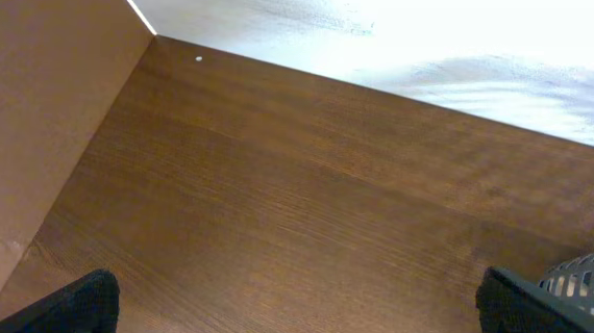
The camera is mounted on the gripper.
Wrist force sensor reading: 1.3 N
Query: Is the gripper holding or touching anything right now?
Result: No, nothing
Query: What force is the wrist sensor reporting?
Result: 1.3 N
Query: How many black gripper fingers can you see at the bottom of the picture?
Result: There are two black gripper fingers.
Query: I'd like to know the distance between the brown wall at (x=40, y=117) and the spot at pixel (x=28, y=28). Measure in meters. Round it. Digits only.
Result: 0.12
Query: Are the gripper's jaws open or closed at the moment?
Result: The gripper is open, with its two black fingers wide apart.
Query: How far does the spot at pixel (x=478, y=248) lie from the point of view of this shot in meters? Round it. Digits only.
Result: 0.44
